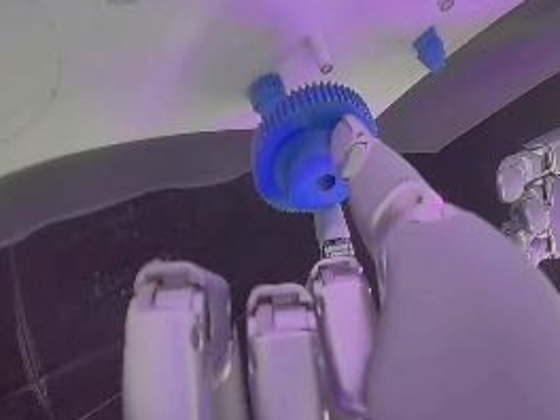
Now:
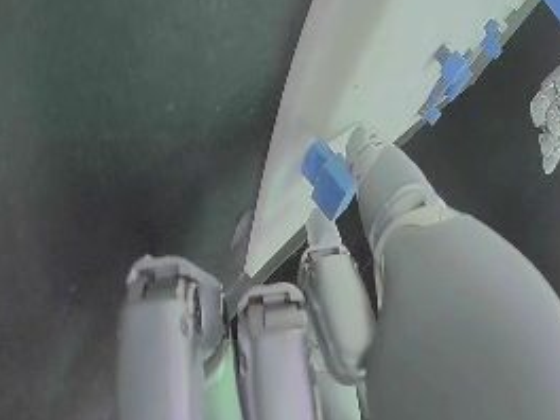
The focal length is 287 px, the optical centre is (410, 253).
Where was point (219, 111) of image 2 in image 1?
moved
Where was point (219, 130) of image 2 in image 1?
moved
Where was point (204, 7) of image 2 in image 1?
moved
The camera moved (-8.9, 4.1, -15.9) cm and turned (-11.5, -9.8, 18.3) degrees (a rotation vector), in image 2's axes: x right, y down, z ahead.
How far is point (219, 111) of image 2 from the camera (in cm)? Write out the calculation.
Same point in image 1: it moved, so can't triangulate
Depth by eye ≈ 5.9 cm
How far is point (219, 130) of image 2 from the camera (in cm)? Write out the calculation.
Same point in image 1: it moved, so can't triangulate
Depth by eye ≈ 6.4 cm
